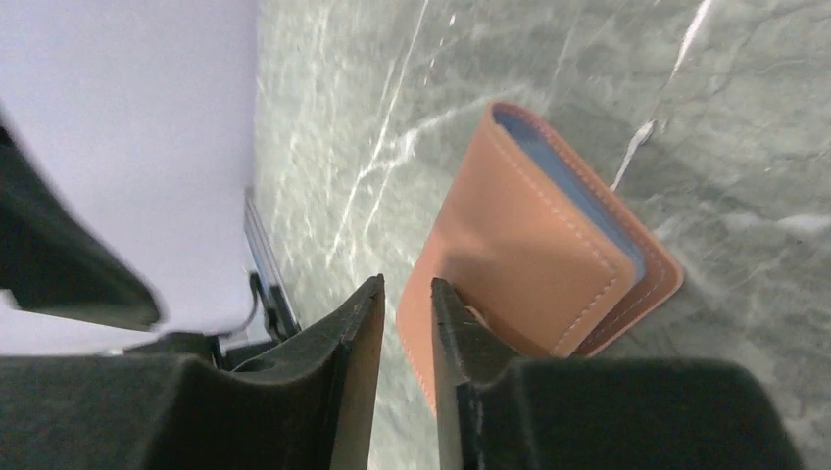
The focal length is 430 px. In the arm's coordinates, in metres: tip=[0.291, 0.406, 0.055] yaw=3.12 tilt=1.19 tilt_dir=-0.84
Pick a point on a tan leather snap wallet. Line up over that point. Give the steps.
Tan leather snap wallet: at (549, 258)
Spot straight below the gripper: (493, 274)
Offset right in the picture ~ 0.056 m
Offset up in the picture ~ 0.018 m
Picture right, in the arm's axes = (cos(yaw), sin(yaw)) = (cos(3.12), sin(3.12)) = (-1.000, 0.022)
Picture up, in the arm's axes = (-sin(yaw), cos(yaw)) = (-0.022, -1.000)
Move = offset right * picture right + offset up * picture up = 0.056 * (-1.000, 0.022) + 0.018 * (-0.022, -1.000) = (-0.056, -0.017) m
New position = tip + move = (0.291, 0.406) + (-0.056, -0.017) = (0.235, 0.389) m
Length of the move = sqrt((-0.056)**2 + (-0.017)**2) = 0.059 m
Lined up before the move (within 0.02 m)? 0.059 >= 0.02, so no
